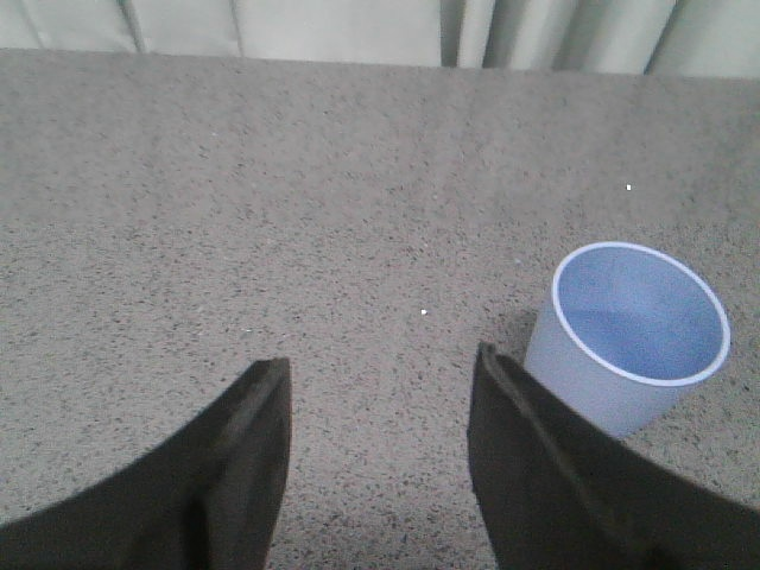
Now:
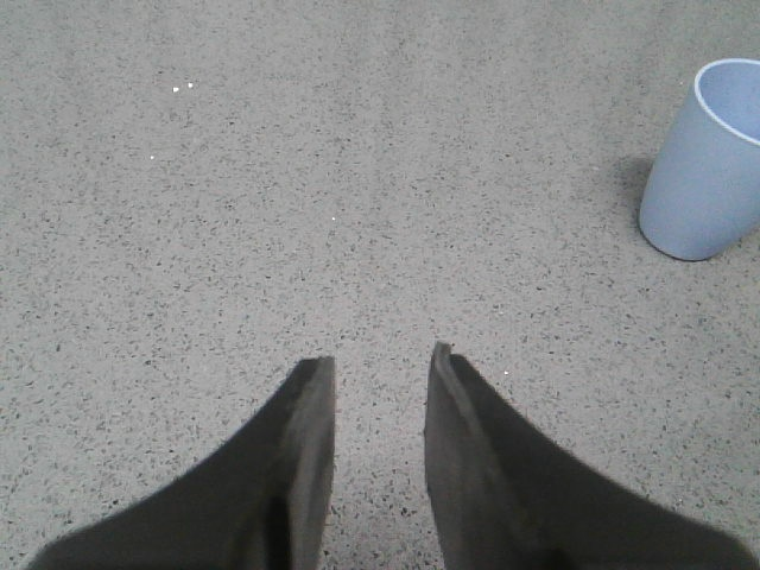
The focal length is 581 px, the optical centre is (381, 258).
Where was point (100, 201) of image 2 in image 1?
[171, 302]
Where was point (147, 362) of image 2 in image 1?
hidden
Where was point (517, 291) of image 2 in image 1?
hidden
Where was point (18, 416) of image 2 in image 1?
hidden
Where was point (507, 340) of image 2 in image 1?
hidden
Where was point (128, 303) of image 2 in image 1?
hidden
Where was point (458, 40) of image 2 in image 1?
[535, 146]
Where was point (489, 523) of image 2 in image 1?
on the gripper
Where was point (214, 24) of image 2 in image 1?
[292, 115]
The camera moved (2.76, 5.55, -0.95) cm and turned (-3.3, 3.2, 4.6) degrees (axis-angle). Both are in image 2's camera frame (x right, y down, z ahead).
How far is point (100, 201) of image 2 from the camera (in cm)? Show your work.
Same point in image 1: (171, 302)
Lens distortion: small
Corrected for the turn = (171, 302) rotated by (3.3, -3.2, -4.6) degrees = (137, 287)
Shift in y = 287 - 201 = 86 px
Pixels from centre = 287 - 258 = 29 px
Depth = (focal length * move down - pixels from centre * move ahead) / shift = (581 * 5.55 - 29 * (-0.95)) / 86 = (3224.55 - (-27.55)) / 86 = 3252.1 / 86 = 37.8 cm
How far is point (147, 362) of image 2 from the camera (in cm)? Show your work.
Same point in image 1: hidden, so can't triangulate
Depth by eye ≈ 31.1 cm
